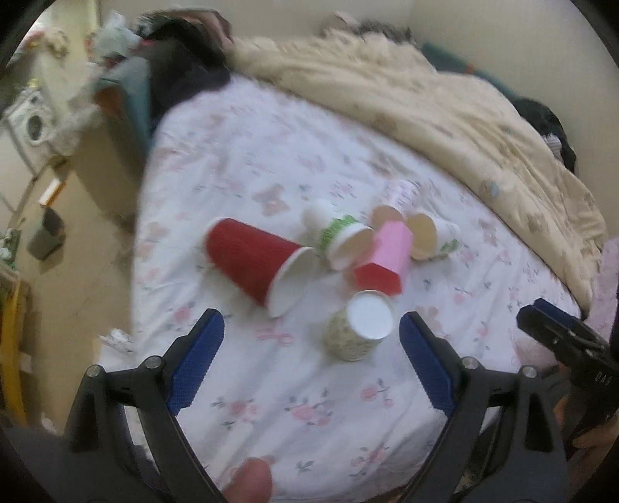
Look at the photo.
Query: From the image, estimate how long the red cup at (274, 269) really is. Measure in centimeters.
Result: about 13.2 cm
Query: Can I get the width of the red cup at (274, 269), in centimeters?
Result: about 7.1 cm
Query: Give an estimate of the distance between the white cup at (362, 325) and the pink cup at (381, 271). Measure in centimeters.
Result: about 8.0 cm
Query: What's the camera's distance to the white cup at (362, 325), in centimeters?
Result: about 21.7 cm
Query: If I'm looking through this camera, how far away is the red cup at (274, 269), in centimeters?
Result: about 22.5 cm
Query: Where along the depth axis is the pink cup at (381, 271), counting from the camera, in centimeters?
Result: about 27.3 cm
